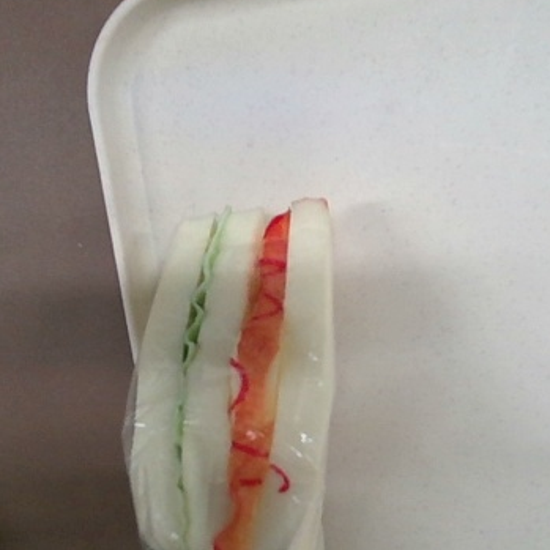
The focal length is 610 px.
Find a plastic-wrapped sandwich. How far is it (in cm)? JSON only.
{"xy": [232, 408], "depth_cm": 13.5}
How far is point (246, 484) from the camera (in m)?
0.130
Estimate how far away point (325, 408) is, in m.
0.139
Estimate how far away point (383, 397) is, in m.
0.217
